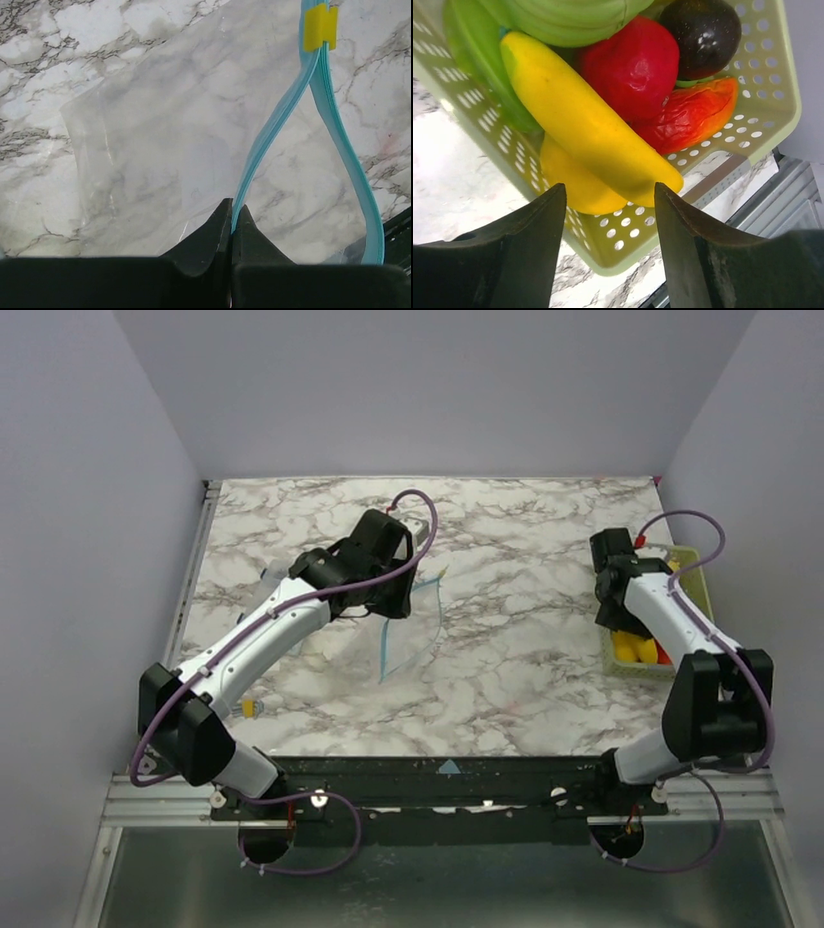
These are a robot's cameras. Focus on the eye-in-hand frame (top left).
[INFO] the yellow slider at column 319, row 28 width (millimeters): 12
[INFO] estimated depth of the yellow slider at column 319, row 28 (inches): 4.1
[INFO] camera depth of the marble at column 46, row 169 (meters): 0.291
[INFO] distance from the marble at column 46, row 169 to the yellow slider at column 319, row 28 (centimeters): 29.4
